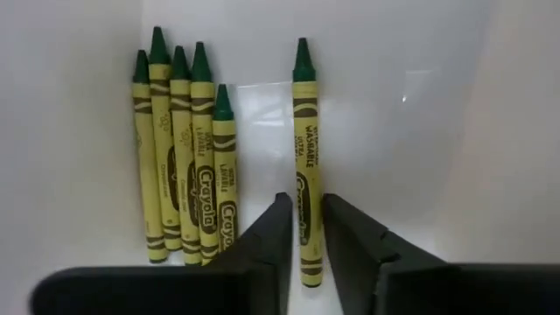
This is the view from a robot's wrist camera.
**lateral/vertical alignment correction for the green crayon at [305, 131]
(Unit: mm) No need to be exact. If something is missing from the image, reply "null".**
3 millimetres left / 29 millimetres up

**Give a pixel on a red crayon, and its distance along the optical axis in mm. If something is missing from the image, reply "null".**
null

